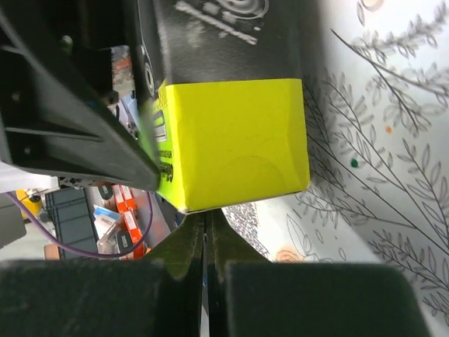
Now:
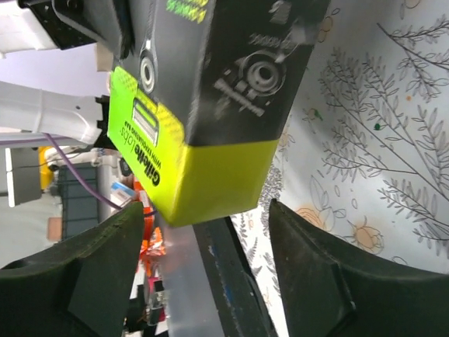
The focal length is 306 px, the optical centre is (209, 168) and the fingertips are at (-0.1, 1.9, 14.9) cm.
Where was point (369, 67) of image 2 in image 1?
[331, 86]
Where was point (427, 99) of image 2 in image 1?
[414, 132]
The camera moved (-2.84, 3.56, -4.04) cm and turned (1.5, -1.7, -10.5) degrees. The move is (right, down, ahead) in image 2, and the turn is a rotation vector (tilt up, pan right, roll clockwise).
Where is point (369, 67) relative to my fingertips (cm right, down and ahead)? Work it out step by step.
In image 1: (331, 86)
Lens distortion: small
Corrected for the turn = (331, 86) rotated by (-1.5, 1.7, 10.5) degrees = (353, 118)
Disparity in y = 118 - 67 = 51 px
Pixels from centre = 118 - 168 = -50 px
Depth = (focal length * move down - pixels from centre * move ahead) / disparity = (306 * 3.56 - (-50) * (-4.04)) / 51 = (1089.36 - 202) / 51 = 887.36 / 51 = 17.4 cm
Right of the camera = (x - centre x) * depth / focal length = (369 - 209) * 17.4 / 306 = 9.1 cm
Down from the camera = (y - centre y) * depth / focal length = (67 - 168) * 17.4 / 306 = -5.7 cm
From the fingertips = (right, down, depth) - fingertips = (9.1, -5.7, 17.4) - (-0.1, 1.9, 14.9) = (9.2, -7.6, 2.5) cm
Between the fingers? no
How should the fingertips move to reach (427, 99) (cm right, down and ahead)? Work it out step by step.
In image 1: (414, 132)
Lens distortion: small
Corrected for the turn = (414, 132) rotated by (-1.5, 1.7, 10.5) degrees = (430, 179)
Disparity in y = 179 - 99 = 80 px
Pixels from centre = 179 - 168 = 11 px
Depth = (focal length * move down - pixels from centre * move ahead) / disparity = (306 * 3.56 - 11 * (-4.04)) / 80 = (1089.36 - (-44.44)) / 80 = 1133.8 / 80 = 14.2 cm
Right of the camera ≈ 10.3 cm
Down from the camera ≈ -3.2 cm
From the fingertips = (right, down, depth) - fingertips = (10.3, -3.2, 14.2) - (-0.1, 1.9, 14.9) = (10.4, -5.1, -0.7) cm
Between the fingers? no
